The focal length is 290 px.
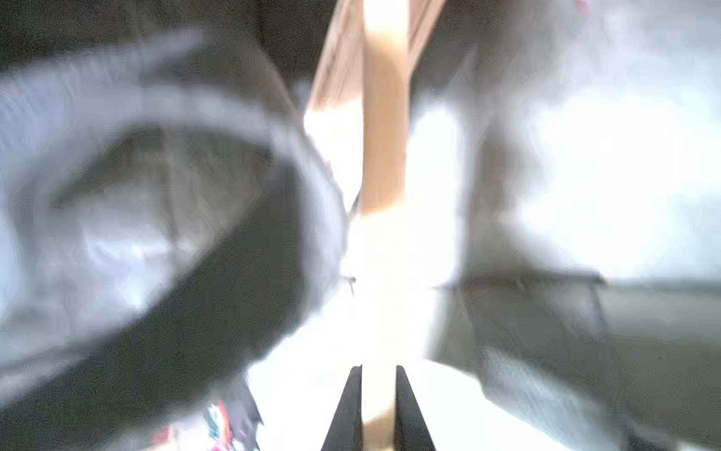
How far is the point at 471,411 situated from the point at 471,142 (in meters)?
0.095

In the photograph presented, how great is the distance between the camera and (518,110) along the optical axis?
3.48 inches

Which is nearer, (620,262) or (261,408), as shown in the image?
(620,262)

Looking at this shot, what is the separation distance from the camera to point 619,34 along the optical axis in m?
0.066

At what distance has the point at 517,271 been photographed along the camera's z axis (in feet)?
0.303

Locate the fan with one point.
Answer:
[382, 147]

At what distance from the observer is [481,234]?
0.103 meters

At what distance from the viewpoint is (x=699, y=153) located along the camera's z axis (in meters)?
0.059

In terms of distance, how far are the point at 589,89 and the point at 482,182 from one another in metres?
0.039

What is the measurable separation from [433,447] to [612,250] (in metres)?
0.064

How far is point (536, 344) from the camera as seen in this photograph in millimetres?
89

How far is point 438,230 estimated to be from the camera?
0.382ft

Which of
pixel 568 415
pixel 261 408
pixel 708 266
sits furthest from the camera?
pixel 261 408

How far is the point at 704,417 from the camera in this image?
2.46 inches

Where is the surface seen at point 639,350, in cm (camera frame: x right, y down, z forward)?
(7.0, 2.9, 7.0)

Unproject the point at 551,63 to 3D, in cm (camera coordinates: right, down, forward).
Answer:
(5.5, -4.4, 7.9)
